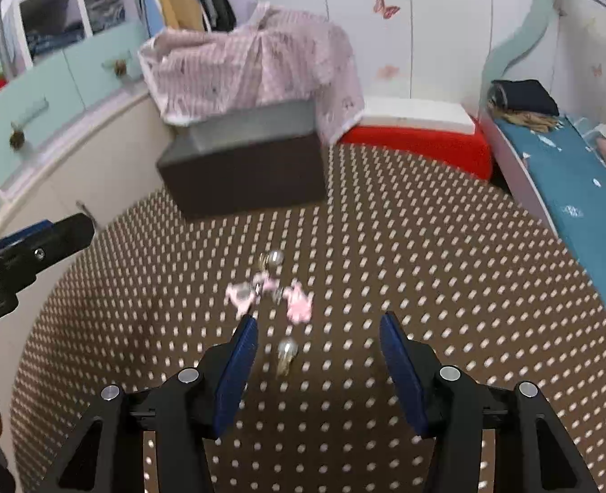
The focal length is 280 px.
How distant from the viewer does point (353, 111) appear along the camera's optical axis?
108.8 cm

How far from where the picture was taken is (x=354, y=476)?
0.332 feet

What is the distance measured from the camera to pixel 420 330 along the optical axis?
0.489ft

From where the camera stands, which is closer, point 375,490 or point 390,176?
point 375,490

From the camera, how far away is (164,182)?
0.225 m

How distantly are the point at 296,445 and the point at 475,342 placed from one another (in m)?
0.118

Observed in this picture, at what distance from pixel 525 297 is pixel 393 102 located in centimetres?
131.2

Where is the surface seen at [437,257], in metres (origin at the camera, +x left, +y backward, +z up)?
(-0.095, -0.182, -0.007)

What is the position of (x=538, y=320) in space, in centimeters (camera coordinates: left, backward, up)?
(-15.5, -13.0, -4.8)

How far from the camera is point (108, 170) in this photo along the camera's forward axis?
66.2 cm

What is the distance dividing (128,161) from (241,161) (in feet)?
2.481

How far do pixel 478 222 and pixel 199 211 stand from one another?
0.811 feet

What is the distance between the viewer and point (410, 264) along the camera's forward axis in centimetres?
18.2

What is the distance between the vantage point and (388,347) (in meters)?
0.102

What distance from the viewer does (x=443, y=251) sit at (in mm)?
184

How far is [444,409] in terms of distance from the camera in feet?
0.197

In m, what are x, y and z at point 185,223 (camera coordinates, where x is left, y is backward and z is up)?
(0.117, -0.259, 0.023)

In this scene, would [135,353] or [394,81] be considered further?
[394,81]

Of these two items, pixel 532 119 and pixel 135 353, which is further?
pixel 532 119

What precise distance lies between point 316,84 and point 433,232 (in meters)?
0.820

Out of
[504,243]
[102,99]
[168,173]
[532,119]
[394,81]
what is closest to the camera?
[504,243]

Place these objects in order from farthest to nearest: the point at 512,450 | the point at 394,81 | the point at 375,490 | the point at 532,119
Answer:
the point at 394,81
the point at 532,119
the point at 375,490
the point at 512,450

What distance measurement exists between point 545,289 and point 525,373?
7.0 centimetres
